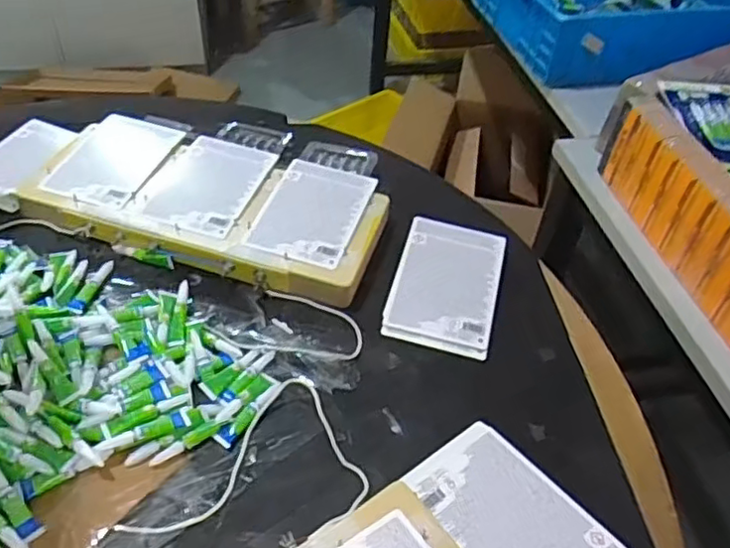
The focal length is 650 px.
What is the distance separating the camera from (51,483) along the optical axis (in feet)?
1.779

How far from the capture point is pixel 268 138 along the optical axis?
0.926 meters

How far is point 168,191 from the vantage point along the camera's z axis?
78.2cm

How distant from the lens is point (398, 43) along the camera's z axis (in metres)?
2.559

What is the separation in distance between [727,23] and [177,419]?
107.9cm

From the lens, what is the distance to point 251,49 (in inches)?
107.44

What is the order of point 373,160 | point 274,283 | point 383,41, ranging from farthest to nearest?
1. point 383,41
2. point 373,160
3. point 274,283

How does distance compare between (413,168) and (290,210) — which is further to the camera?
(413,168)

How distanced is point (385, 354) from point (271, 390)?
131mm

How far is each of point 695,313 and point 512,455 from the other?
0.300m

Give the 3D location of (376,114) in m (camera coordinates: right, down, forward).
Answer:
(0.039, -0.551, 2.240)

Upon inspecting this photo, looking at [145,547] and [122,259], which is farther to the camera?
[122,259]

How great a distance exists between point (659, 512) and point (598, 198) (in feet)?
1.428

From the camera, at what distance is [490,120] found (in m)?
1.735

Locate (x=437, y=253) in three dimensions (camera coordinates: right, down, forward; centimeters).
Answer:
(8.7, -2.4, 77.6)

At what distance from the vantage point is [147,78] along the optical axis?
7.541 feet

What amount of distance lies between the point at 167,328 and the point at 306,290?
0.155 meters

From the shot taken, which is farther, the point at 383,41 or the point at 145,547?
the point at 383,41

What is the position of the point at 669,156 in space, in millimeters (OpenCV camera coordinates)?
(365, -141, 787)

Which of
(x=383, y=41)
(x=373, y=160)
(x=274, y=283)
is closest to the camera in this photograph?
(x=274, y=283)

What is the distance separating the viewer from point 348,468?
1.940ft

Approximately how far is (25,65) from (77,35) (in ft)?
0.724

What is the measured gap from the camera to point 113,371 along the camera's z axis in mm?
614
